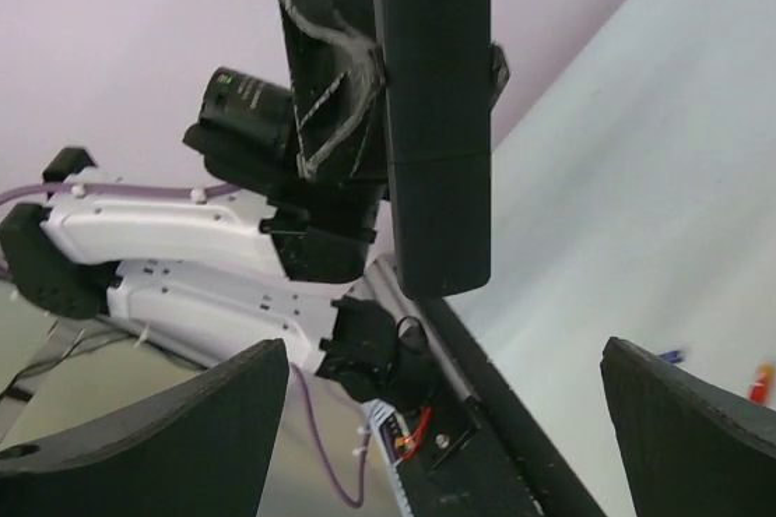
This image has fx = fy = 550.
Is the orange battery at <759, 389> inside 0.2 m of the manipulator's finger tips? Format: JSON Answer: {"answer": false}
